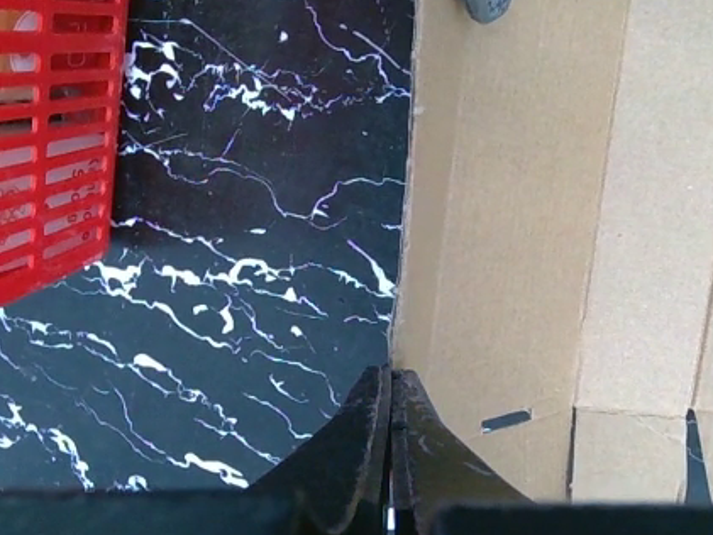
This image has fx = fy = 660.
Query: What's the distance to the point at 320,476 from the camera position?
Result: ~84 mm.
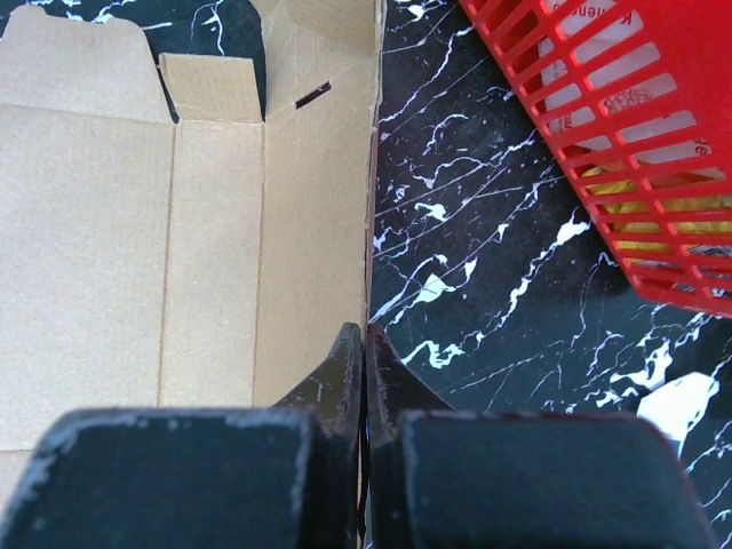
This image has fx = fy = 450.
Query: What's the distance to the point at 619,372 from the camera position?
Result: ~319 mm.
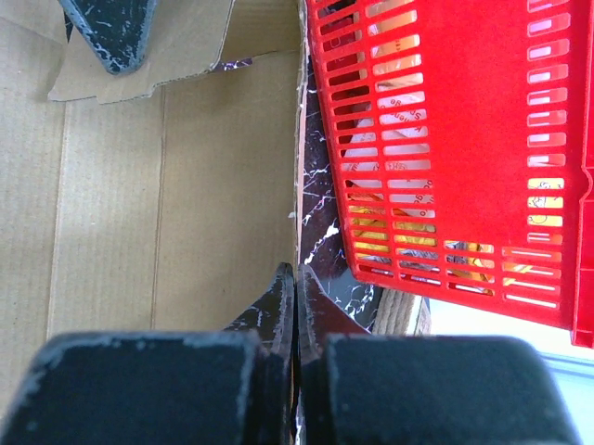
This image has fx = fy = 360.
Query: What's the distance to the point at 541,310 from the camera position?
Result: ~317 mm.
